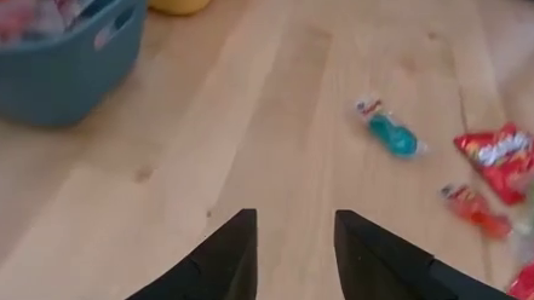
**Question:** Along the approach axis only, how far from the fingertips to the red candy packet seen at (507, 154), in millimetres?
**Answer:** approx. 217mm

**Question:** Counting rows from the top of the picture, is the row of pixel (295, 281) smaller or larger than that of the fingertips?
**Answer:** larger

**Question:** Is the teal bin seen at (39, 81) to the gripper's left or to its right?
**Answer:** left

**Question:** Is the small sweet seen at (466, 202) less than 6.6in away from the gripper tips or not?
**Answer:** no

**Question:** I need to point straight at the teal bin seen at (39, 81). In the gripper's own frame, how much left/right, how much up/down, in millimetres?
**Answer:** 140mm left; 21mm up

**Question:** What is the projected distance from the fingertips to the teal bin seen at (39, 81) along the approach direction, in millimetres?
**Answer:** approx. 126mm

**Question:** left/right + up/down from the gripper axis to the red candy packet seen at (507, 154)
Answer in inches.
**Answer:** 7.6in right; 2.1in down

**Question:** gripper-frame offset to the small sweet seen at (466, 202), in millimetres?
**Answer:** 143mm right; 79mm down; 175mm forward

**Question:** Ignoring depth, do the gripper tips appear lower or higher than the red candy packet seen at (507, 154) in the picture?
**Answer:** lower

